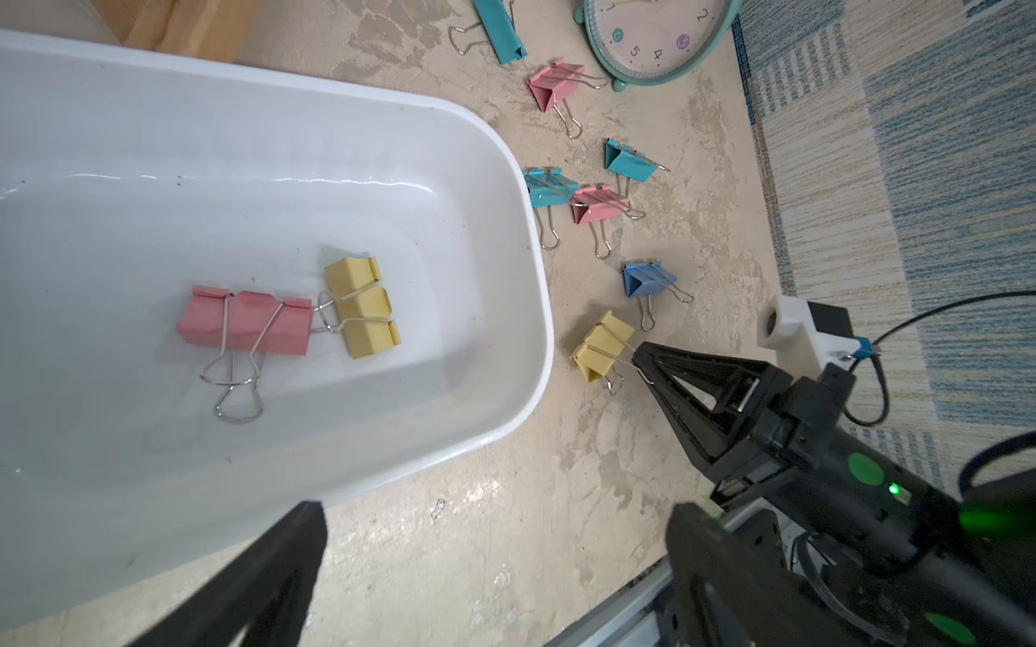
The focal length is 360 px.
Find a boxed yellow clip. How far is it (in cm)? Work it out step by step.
Pixel: (361, 312)
Edge pixels: (346, 258), (377, 353)
Apparent size = sqrt((377 - 346)^2 + (353 - 258)^2) = 100 px
Real size: about 5.1 cm
Depth = focal length * real size / apparent size = 360 * 5.1 / 100 = 18.4 cm
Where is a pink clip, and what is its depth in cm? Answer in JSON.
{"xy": [247, 328], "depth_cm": 17.1}
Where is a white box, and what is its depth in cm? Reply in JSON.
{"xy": [224, 168], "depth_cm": 17.9}
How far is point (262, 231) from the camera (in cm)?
18.7
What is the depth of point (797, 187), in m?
0.510
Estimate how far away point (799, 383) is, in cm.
20.7
